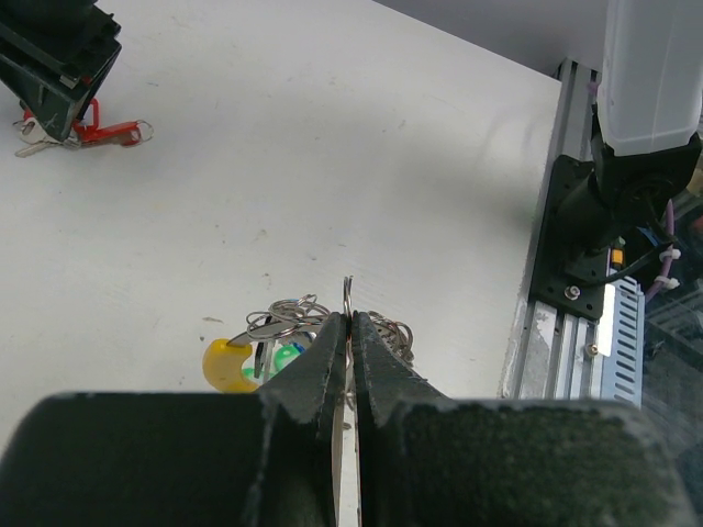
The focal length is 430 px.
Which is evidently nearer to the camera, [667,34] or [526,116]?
[667,34]

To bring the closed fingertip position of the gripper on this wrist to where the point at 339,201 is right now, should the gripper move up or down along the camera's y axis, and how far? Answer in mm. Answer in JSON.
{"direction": "up", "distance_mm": 81}

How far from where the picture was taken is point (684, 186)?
327 millimetres

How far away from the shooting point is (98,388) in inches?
11.60

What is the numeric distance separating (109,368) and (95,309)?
4.8 cm

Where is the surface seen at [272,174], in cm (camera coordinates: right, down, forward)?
(-7.5, -8.9, 40.8)

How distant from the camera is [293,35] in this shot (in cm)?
50.9

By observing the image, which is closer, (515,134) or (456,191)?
(456,191)

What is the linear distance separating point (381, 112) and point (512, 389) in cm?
31.4

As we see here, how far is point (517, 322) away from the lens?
0.386 m

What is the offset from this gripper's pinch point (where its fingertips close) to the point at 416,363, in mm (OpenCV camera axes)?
(52, 59, 198)

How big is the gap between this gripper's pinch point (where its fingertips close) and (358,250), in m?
0.240

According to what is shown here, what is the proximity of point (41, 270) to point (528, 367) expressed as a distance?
1.312 feet

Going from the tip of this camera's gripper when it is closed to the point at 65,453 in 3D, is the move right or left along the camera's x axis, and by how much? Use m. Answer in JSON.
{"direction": "left", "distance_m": 0.021}

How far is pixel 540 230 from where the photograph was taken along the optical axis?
43.9cm

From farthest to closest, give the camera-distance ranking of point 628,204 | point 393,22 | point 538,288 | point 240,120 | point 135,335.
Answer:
point 393,22 > point 240,120 > point 538,288 > point 628,204 > point 135,335

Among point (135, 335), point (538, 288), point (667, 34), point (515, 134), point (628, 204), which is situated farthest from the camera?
point (515, 134)

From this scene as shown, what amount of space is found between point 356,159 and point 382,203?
0.188 ft

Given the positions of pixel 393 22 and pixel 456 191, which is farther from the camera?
pixel 393 22

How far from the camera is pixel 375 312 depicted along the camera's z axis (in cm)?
36.2

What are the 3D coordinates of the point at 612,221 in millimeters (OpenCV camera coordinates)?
(230, -41, 377)

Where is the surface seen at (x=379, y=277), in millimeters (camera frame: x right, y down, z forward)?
(24, 8, 378)

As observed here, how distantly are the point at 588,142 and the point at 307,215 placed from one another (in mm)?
372

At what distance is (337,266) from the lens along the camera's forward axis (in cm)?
37.5

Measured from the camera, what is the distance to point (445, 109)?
499 millimetres

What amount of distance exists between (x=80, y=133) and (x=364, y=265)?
27.7cm

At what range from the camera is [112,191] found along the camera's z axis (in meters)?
0.367
